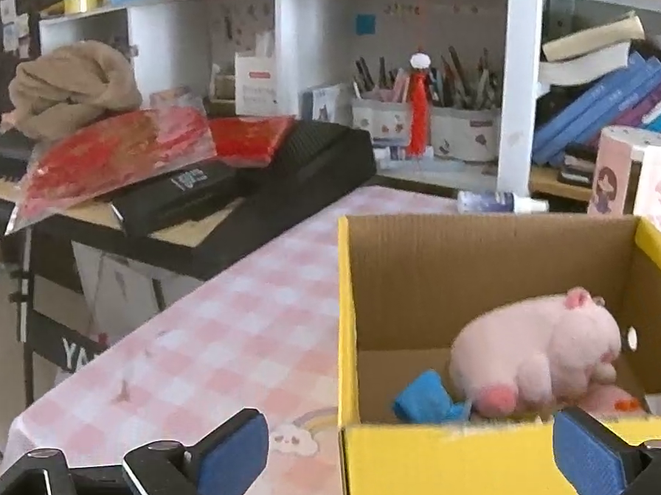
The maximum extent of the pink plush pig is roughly 104 mm.
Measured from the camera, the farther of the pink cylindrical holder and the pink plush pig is the pink cylindrical holder.
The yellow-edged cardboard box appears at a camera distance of 219 mm.
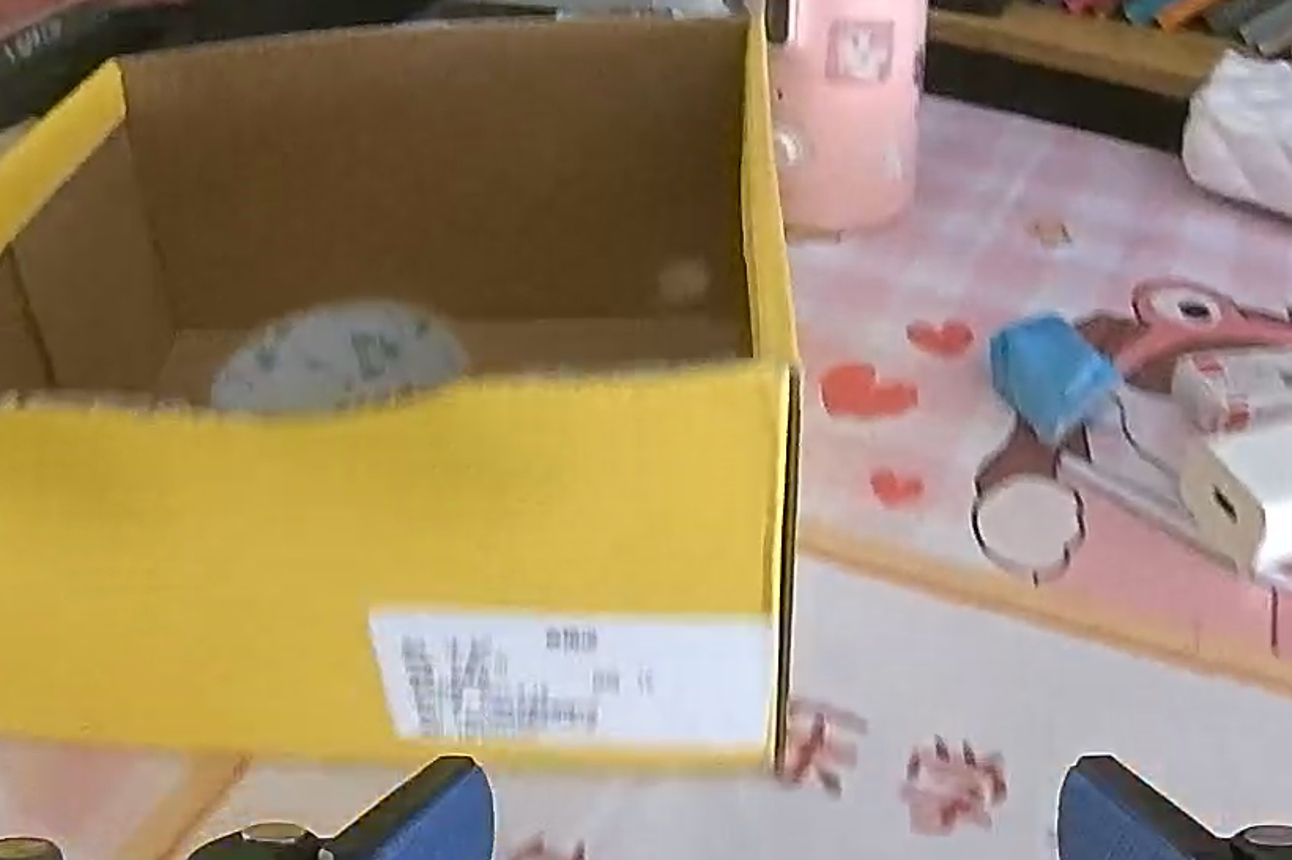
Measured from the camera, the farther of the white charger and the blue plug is the blue plug.
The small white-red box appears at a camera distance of 387 mm.
